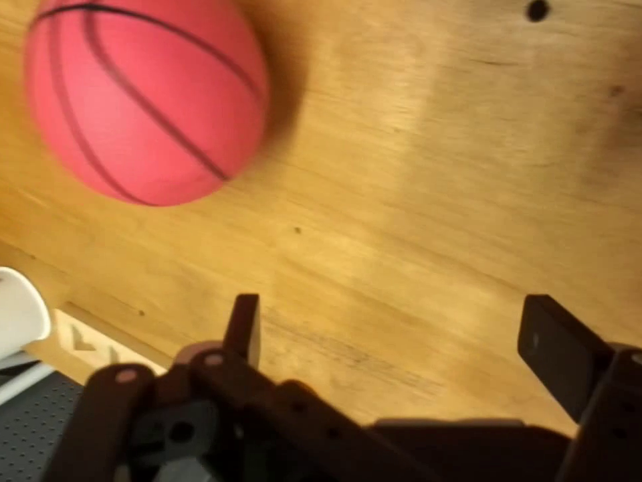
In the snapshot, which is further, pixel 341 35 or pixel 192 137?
pixel 341 35

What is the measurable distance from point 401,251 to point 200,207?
0.150m

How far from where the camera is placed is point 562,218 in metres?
0.257

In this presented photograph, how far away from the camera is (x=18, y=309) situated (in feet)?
1.590

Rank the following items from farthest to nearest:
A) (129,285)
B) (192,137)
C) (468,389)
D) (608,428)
(129,285) > (468,389) > (192,137) > (608,428)

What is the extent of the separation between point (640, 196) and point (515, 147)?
2.37 inches

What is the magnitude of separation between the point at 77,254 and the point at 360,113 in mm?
306

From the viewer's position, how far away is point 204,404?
0.361ft

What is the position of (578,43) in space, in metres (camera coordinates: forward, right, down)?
(0.223, 0.113, -0.087)

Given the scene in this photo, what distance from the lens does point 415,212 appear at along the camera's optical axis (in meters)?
0.288

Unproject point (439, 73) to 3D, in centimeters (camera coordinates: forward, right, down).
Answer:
(25.1, 6.0, -8.5)

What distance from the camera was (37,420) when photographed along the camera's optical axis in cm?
107.6

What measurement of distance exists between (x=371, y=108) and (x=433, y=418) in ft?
0.709

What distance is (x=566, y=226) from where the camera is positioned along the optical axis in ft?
0.844

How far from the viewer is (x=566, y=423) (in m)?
0.305

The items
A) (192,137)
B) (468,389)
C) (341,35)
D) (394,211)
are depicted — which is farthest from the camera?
(468,389)

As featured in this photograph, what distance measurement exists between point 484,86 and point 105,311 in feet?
1.259

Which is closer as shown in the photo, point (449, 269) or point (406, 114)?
point (406, 114)

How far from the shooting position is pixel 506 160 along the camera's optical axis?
0.256 metres

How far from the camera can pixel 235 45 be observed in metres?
0.232

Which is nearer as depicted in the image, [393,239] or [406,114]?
[406,114]

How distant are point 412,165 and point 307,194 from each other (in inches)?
2.77

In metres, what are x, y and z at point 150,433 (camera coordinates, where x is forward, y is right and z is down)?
(0.108, -0.038, 0.043)
